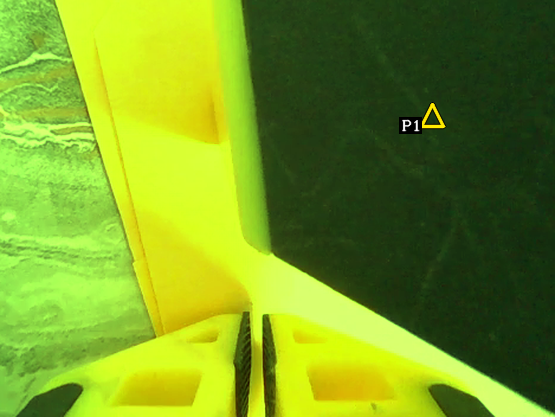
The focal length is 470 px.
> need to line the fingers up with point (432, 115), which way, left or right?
Should be right.
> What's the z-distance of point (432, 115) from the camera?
That's 3.8 cm.
